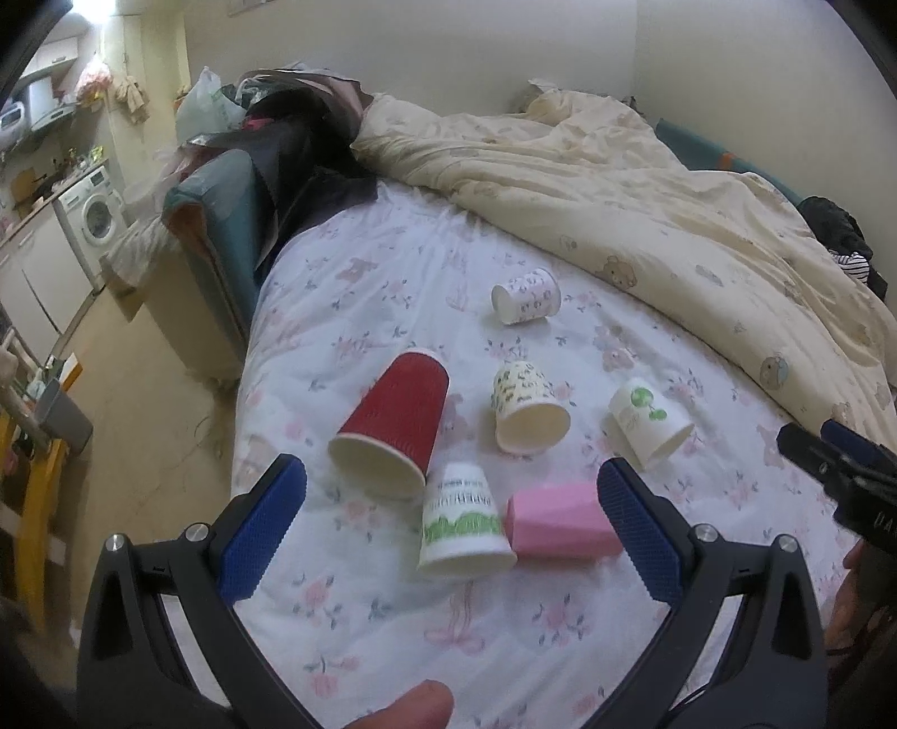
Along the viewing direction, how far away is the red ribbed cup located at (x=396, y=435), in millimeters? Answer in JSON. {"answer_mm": 254}
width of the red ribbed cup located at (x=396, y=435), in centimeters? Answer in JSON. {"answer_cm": 7.3}
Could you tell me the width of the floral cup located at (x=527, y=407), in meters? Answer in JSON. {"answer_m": 0.061}
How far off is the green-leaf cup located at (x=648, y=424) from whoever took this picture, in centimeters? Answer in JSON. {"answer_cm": 29.2}
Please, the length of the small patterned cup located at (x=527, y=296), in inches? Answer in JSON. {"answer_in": 3.6}
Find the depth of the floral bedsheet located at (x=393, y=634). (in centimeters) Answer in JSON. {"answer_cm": 20.6}
